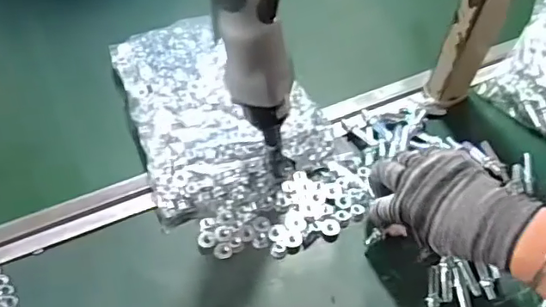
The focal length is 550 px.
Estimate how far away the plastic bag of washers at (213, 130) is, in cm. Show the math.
Edges: (198, 16), (257, 201)
Actual size ~ 20.5 cm
Apparent size = sqrt((257 - 198)**2 + (201 - 16)**2) = 194 px
Depth = focal length * actual size / apparent size = 550 * 20.5 / 194 = 58.1 cm
